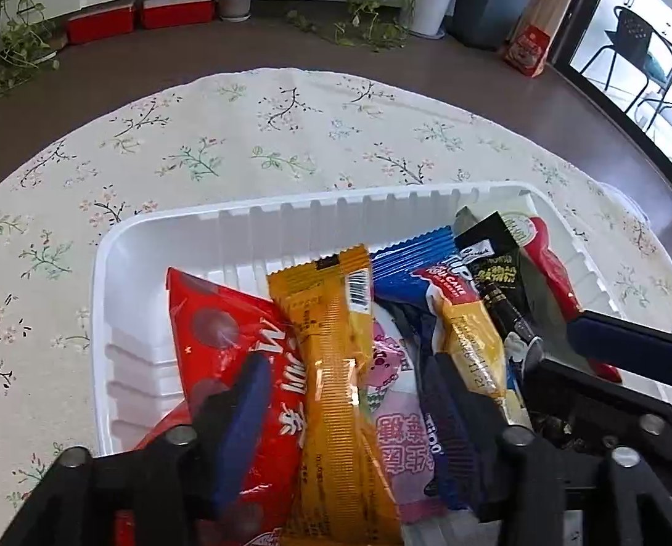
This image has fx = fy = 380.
**I'd like the distance from the camera to the point at column 589, row 39.**
1.77m

**I'd like the distance from the camera to the point at column 172, row 17.**
1.38m

**I'd like the distance from the camera to the point at column 140, row 322.**
0.16m

